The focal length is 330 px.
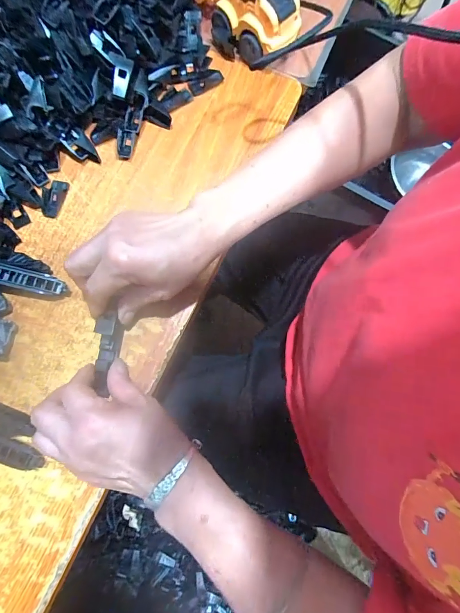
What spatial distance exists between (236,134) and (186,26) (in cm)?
14.6

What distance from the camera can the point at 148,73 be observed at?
36.3cm

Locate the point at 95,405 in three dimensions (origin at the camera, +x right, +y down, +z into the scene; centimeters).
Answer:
(-10.4, 7.6, 25.2)

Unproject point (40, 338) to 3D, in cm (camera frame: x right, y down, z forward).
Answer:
(-19.0, 3.2, 32.9)

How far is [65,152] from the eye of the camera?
1.207 feet

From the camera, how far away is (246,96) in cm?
38.9

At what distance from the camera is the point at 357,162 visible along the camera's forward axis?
29.2 centimetres

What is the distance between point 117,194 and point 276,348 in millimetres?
284

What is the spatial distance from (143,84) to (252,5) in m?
0.145

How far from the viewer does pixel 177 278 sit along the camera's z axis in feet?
0.900

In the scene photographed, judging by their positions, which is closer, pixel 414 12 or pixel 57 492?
pixel 57 492

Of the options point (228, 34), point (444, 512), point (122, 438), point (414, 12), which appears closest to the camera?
point (444, 512)

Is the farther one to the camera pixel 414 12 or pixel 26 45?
pixel 414 12

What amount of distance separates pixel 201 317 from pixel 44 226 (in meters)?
0.219

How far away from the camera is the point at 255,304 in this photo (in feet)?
1.534

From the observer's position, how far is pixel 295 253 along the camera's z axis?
1.479 ft

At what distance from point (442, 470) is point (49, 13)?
520 millimetres

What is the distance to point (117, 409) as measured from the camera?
257 mm

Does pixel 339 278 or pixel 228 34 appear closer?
pixel 339 278

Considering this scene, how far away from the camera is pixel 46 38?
0.341 m

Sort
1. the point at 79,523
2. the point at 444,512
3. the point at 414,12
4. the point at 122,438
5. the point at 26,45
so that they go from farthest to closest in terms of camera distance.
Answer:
the point at 414,12, the point at 26,45, the point at 79,523, the point at 122,438, the point at 444,512

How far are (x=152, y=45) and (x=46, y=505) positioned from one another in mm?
483

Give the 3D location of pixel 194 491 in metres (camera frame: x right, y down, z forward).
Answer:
(-0.026, 0.137, 0.242)
